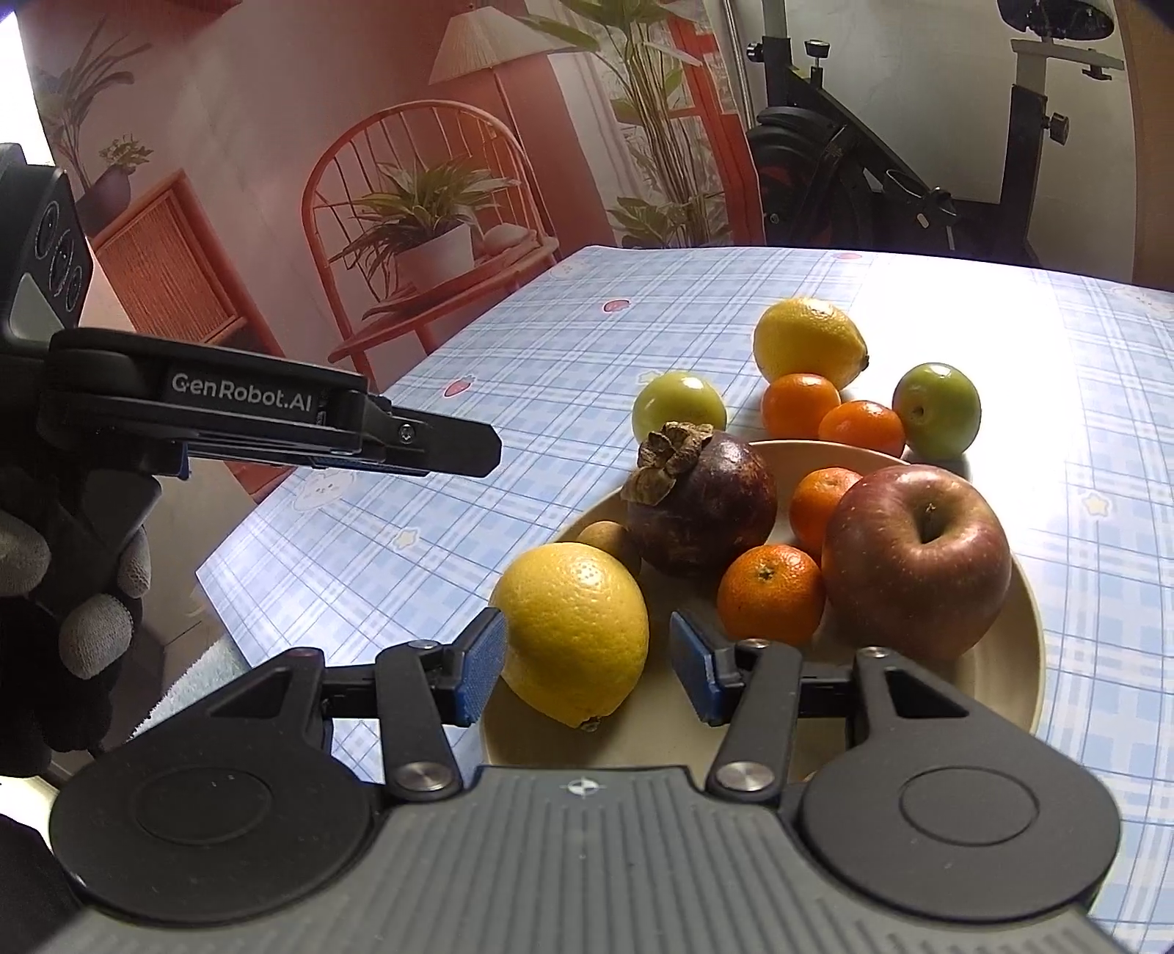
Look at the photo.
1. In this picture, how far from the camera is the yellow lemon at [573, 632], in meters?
0.158m
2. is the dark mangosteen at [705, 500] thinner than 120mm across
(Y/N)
Y
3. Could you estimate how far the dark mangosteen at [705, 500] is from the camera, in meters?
0.184m
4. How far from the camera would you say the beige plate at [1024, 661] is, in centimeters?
12.2cm
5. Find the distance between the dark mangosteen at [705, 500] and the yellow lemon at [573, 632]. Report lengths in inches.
2.5in
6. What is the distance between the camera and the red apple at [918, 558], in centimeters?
12.8cm
